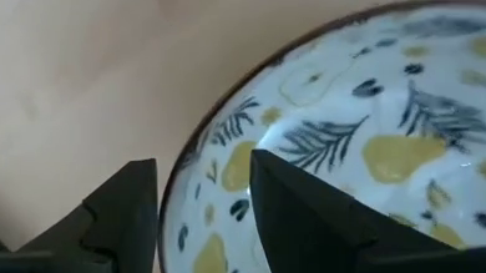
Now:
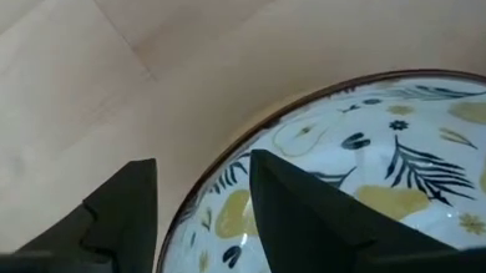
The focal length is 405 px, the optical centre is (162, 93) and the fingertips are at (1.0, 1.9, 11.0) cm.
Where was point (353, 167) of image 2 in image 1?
[365, 116]
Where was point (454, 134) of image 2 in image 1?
[474, 75]
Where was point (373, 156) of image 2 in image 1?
[386, 104]
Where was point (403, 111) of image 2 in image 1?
[418, 53]
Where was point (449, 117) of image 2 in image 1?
[469, 56]
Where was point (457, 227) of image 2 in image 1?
[475, 175]
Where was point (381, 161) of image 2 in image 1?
[395, 109]
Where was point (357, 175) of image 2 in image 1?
[369, 124]
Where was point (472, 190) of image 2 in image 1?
out of view
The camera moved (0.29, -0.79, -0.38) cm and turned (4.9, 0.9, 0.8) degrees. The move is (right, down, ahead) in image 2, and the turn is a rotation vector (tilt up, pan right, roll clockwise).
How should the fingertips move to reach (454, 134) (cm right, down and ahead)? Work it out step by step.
Same point in image 1: (474, 75)
Lens distortion: small
With the camera's turn undone = (474, 75) rotated by (-4.9, -0.9, -0.8) degrees = (464, 105)
Disparity in y = 105 − 134 = -29 px
Pixels from centre = 105 − 93 = 12 px
Depth = (focal length × move down − pixels from centre × move ahead) ÷ disparity = (405 × (-0.79) − 12 × (-0.38)) ÷ (-29) = (-319.95 − (-4.56)) ÷ (-29) = -315.39 ÷ (-29) = 10.9 cm
Right of the camera = (x − centre x) × depth ÷ focal length = (454 − 162) × 10.9 ÷ 405 = 7.9 cm
Down from the camera = (y − centre y) × depth ÷ focal length = (134 − 93) × 10.9 ÷ 405 = 1.1 cm
Offset = (right, down, depth) − fingertips = (7.9, 1.1, 10.9) − (1.0, 1.9, 11.0) = (6.9, -0.8, -0.1) cm
If I closed now, would that point be between the fingertips? no
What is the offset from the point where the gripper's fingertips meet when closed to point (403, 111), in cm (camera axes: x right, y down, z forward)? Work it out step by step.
Same point in image 1: (418, 53)
Lens distortion: small
With the camera's turn undone = (418, 53) rotated by (-4.9, -0.9, -0.8) degrees = (408, 85)
Disparity in y = 85 − 111 = -26 px
Pixels from centre = 85 − 93 = -8 px
Depth = (focal length × move down − pixels from centre × move ahead) ÷ disparity = (405 × (-0.79) − (-8) × (-0.38)) ÷ (-26) = (-319.95 − 3.04) ÷ (-26) = -322.99 ÷ (-26) = 12.4 cm
Right of the camera = (x − centre x) × depth ÷ focal length = (403 − 162) × 12.4 ÷ 405 = 7.4 cm
Down from the camera = (y − centre y) × depth ÷ focal length = (111 − 93) × 12.4 ÷ 405 = 0.6 cm
Offset = (right, down, depth) − fingertips = (7.4, 0.6, 12.4) − (1.0, 1.9, 11.0) = (6.4, -1.3, 1.4) cm
If I closed now, would that point be between the fingertips? no
